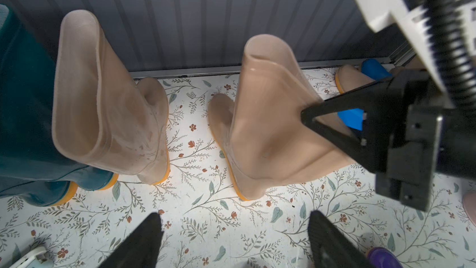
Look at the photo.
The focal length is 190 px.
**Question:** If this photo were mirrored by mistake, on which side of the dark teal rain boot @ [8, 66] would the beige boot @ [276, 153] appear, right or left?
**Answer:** left

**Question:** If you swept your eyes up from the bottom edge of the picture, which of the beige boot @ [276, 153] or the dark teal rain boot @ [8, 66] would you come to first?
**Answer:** the beige boot

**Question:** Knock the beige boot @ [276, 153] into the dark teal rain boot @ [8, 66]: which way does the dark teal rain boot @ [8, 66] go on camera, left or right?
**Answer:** left

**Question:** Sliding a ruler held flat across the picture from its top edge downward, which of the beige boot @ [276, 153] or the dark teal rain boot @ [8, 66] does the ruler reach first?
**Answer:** the dark teal rain boot

